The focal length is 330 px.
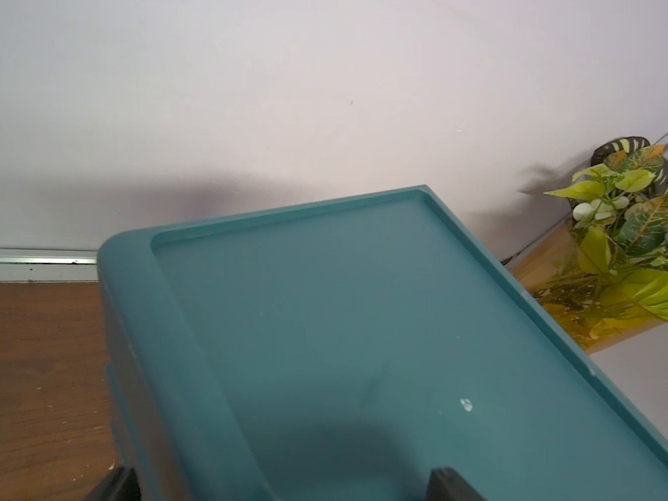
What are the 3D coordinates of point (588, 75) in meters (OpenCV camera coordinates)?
(0.271, -0.176, 0.418)

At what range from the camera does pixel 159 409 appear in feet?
0.261

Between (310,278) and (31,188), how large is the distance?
28.1 cm

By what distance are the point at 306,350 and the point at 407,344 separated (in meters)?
0.045

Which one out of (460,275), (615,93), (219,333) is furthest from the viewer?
(615,93)

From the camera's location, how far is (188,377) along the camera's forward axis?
85mm

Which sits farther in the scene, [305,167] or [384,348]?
[305,167]

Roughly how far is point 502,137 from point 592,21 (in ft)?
0.374

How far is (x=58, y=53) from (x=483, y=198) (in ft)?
1.668

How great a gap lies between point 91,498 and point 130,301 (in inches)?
1.84

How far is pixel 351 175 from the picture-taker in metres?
0.392

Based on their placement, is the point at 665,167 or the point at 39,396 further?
the point at 665,167

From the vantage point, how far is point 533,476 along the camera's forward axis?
4.90 inches

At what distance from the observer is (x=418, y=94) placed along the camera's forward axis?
13.70 inches

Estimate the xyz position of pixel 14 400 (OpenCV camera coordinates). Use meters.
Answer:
(-0.243, 0.106, 0.215)

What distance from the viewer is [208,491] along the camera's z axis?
7.2 centimetres

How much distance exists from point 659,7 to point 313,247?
455mm

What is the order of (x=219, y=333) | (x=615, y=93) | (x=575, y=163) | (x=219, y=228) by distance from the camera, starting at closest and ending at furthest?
(x=219, y=333) < (x=219, y=228) < (x=615, y=93) < (x=575, y=163)

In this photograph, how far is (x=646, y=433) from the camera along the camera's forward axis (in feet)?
0.522

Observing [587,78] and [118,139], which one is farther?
[587,78]

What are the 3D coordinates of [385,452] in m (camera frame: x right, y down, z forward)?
(0.016, 0.060, 0.105)

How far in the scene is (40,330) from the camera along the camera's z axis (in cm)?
25.2

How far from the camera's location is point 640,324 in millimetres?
457
